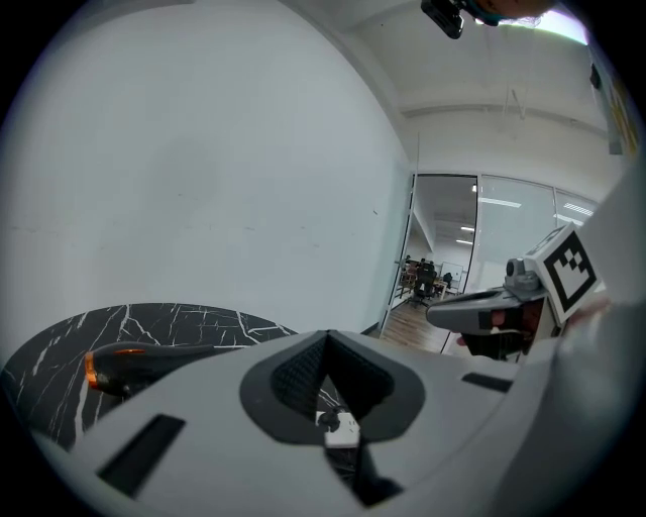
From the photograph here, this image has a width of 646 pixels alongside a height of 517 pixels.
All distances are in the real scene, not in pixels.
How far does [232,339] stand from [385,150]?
172.4cm

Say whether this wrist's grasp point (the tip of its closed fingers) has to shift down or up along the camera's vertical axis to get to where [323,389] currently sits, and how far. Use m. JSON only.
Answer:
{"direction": "down", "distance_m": 0.213}

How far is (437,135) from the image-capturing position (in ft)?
4.62

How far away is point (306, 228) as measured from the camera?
0.76 m

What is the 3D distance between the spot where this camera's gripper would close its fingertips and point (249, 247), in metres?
0.56

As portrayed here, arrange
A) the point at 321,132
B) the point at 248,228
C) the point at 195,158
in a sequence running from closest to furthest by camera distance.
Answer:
the point at 195,158 < the point at 248,228 < the point at 321,132

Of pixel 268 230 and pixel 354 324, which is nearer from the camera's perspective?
pixel 268 230

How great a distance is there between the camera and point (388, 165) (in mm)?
1293

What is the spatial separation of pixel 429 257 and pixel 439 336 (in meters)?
2.42

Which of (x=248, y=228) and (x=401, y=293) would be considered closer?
(x=248, y=228)

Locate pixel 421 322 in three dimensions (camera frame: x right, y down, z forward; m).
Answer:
(1.764, 1.145, 2.351)

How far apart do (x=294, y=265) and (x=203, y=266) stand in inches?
16.00

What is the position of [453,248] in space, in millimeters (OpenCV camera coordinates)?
(3321, -264, 3183)

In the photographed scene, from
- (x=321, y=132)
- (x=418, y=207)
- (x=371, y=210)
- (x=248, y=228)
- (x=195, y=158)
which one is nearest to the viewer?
(x=195, y=158)

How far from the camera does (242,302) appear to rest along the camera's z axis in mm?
579

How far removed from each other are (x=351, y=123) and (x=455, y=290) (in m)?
4.27

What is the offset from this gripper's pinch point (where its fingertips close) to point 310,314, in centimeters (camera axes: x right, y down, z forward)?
(-8.9, 29.3, 80.6)

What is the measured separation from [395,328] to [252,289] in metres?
2.20

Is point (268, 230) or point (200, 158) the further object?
point (268, 230)

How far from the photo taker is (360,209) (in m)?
1.08

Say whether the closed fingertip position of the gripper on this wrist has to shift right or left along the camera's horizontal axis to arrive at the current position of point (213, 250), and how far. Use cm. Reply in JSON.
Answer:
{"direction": "left", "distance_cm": 39.4}

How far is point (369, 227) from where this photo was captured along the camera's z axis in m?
1.23

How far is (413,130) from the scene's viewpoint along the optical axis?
59.92 inches

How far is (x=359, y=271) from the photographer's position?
4.101 ft

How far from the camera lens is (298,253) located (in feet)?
2.48

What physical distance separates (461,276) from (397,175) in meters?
3.37

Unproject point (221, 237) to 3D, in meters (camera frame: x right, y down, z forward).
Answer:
(-0.362, -0.076, 0.479)
